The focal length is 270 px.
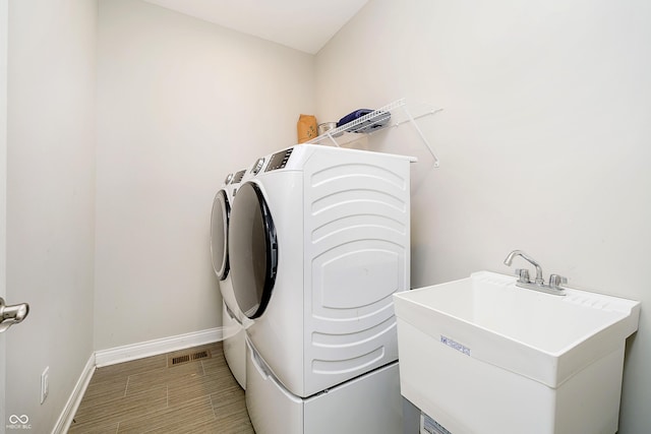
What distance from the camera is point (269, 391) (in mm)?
1329

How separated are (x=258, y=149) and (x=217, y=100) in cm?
58

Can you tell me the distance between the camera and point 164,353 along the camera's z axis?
7.73 ft

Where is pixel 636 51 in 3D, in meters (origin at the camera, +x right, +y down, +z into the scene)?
(1.08, -0.58, 0.94)

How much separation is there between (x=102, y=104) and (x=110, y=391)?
2.14 metres

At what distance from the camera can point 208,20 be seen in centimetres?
250

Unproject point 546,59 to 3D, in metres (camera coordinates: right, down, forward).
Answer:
(0.96, -0.68, 1.17)

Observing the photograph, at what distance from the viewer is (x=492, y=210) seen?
1.40 m

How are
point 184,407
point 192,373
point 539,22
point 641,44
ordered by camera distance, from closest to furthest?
point 641,44 → point 539,22 → point 184,407 → point 192,373

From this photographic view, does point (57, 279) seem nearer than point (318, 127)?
Yes

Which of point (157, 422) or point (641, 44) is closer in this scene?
point (641, 44)

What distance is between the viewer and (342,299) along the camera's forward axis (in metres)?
1.24

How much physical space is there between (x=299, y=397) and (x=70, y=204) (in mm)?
1719

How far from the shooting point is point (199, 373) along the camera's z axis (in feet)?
6.84

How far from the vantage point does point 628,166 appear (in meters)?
0.96

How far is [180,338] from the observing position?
243 cm

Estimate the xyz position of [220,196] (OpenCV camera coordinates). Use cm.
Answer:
(-77, -15, 198)

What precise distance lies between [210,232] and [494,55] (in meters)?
2.45

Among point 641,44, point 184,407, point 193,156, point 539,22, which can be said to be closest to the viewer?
point 641,44

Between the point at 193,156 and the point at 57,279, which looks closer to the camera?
the point at 57,279

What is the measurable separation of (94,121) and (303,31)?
198cm

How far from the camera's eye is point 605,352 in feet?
2.64

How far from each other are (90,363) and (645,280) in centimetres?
321
